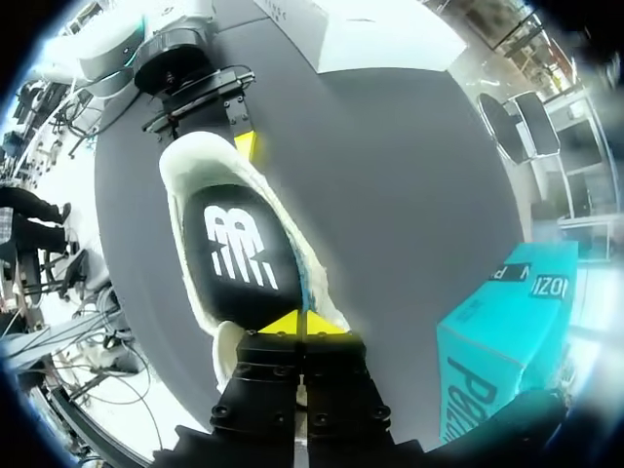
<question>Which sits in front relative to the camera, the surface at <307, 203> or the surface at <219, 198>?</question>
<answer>the surface at <219, 198></answer>
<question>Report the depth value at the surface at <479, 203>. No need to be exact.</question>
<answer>23 centimeters</answer>
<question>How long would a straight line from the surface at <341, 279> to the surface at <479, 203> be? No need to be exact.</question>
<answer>25 centimeters</answer>
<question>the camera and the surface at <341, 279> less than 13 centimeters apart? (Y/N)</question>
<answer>N</answer>
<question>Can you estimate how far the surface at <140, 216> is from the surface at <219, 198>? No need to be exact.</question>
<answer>18 centimeters</answer>
